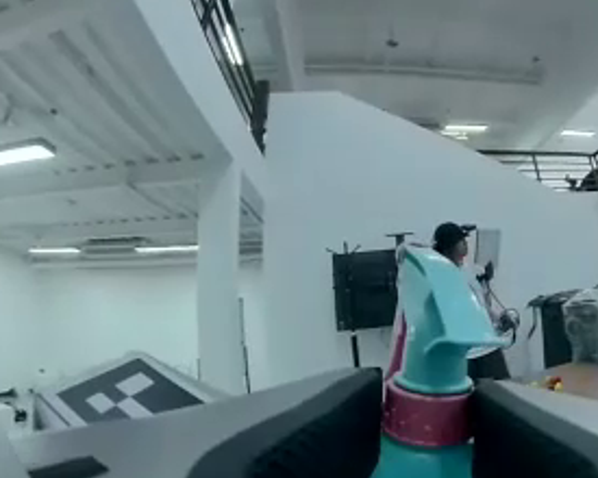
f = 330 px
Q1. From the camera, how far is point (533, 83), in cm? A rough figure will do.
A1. About 433 cm.

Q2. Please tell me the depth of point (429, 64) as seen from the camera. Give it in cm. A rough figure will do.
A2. The depth is 460 cm.

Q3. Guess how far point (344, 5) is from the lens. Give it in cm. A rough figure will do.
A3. Approximately 392 cm.

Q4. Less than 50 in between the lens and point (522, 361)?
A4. nope

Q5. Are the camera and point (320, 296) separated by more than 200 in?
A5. nope

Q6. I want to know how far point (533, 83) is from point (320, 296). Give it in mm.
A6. Looks like 5201 mm.

